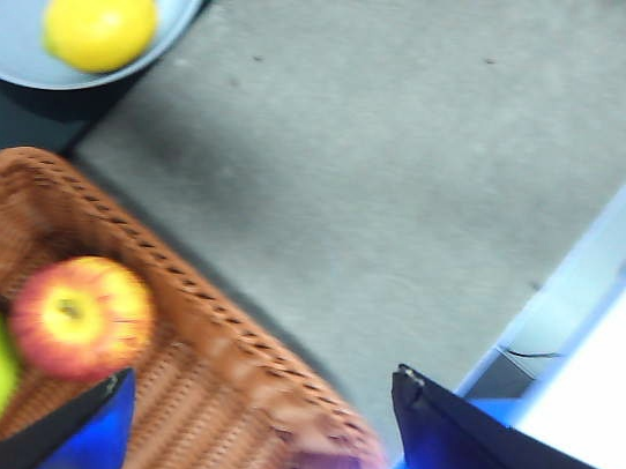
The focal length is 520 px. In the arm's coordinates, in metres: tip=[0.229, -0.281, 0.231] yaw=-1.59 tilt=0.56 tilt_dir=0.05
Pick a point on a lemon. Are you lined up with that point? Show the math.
Lemon: at (101, 28)
Spot straight below the gripper: (278, 383)
Error right in the image ≈ -0.109 m
Error up in the image ≈ 0.222 m
Image right, in the arm's axes = (cos(yaw), sin(yaw)) = (cos(-1.59), sin(-1.59)) = (-0.019, -1.000)
Image up, in the arm's axes = (-sin(yaw), cos(yaw)) = (1.000, -0.019)
Move = error right × image right + error up × image up = -0.109 × (-0.019, -1.000) + 0.222 × (1.000, -0.019) = (0.224, 0.105) m
Goal = tip + move = (0.229, -0.281) + (0.224, 0.105) = (0.453, -0.176) m
Distance to move = √(0.224² + 0.105²) = 0.247 m
Lined up (within 0.02 m)? 0.247 ≥ 0.02, so no
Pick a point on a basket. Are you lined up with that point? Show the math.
Basket: at (235, 382)
Spot straight below the gripper: (278, 383)
Error right in the image ≈ -0.028 m
Error up in the image ≈ 0.000 m
Image right, in the arm's axes = (cos(yaw), sin(yaw)) = (cos(-1.59), sin(-1.59)) = (-0.019, -1.000)
Image up, in the arm's axes = (-sin(yaw), cos(yaw)) = (1.000, -0.019)
Move = error right × image right + error up × image up = -0.028 × (-0.019, -1.000) + 0.000 × (1.000, -0.019) = (0.001, 0.028) m
Goal = tip + move = (0.229, -0.281) + (0.001, 0.028) = (0.230, -0.253) m
Distance to move = √(0.001² + 0.028²) = 0.028 m
Lined up (within 0.02 m)? 0.028 ≥ 0.02, so no
